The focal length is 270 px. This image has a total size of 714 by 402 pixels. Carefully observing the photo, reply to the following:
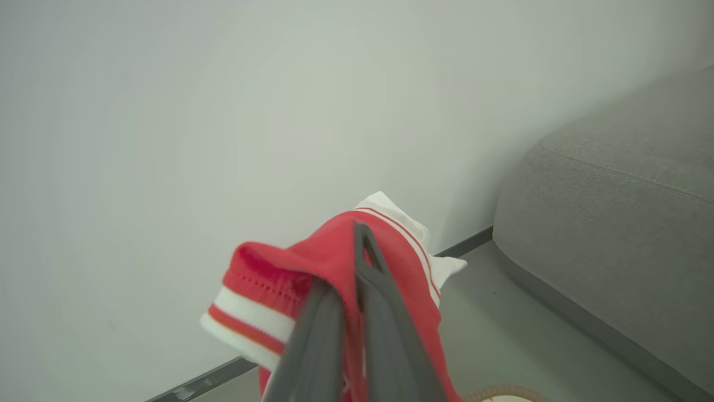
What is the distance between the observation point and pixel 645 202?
0.312 metres

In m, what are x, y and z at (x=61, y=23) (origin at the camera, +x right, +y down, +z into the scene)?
(-0.267, -0.154, 0.225)

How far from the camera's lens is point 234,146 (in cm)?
33.7

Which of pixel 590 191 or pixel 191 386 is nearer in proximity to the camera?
pixel 590 191

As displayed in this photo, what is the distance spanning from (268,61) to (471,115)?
351 mm

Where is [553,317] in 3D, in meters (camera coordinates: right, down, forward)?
(0.378, 0.239, 0.512)

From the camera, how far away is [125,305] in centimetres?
36.0

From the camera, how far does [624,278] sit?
0.344 meters

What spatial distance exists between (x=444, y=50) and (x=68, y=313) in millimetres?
631

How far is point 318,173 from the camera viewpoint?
404mm

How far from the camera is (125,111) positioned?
27.5cm

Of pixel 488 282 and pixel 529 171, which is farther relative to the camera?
pixel 488 282

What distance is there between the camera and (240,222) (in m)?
0.384

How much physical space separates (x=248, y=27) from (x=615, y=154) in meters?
0.486

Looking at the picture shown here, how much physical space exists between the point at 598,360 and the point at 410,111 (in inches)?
20.57

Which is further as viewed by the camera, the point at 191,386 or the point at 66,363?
the point at 191,386

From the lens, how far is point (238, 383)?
1.603 ft

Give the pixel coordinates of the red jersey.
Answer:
(334, 262)
